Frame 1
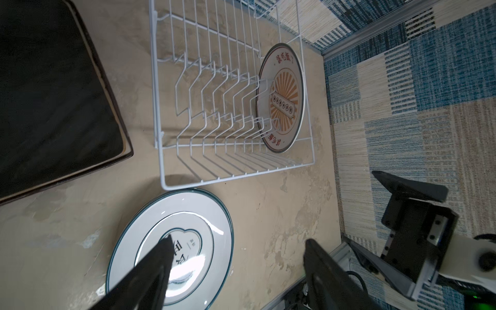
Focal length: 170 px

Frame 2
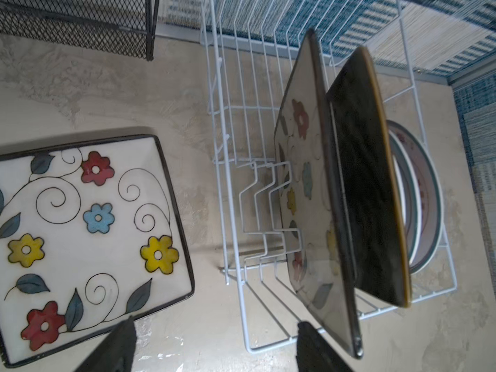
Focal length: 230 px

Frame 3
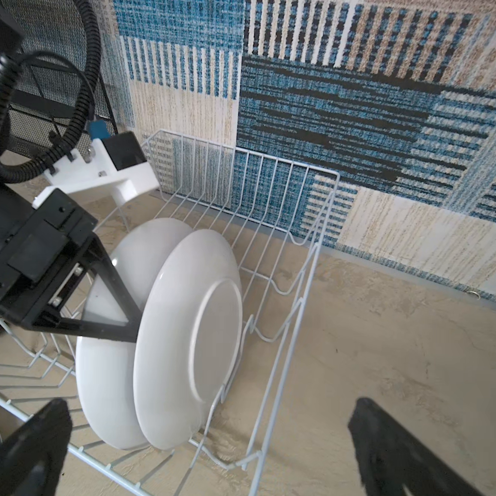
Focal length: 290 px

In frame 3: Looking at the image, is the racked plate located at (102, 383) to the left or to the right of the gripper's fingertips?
left
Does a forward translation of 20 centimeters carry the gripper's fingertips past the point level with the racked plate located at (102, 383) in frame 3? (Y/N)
Y.
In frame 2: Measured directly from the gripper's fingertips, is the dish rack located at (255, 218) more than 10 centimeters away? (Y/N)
Y.
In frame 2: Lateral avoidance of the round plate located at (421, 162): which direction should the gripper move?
left
